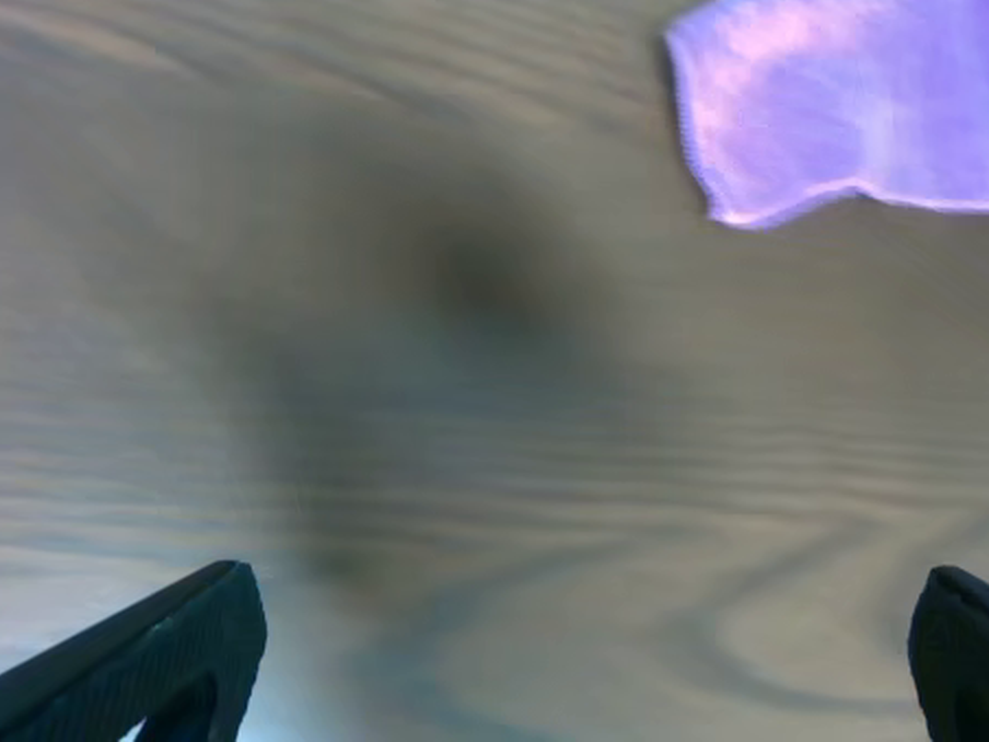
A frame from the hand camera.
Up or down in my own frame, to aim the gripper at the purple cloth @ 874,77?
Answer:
up
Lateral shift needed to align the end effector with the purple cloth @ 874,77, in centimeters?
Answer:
15.8 right
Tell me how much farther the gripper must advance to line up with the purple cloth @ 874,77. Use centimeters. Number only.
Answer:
33.5
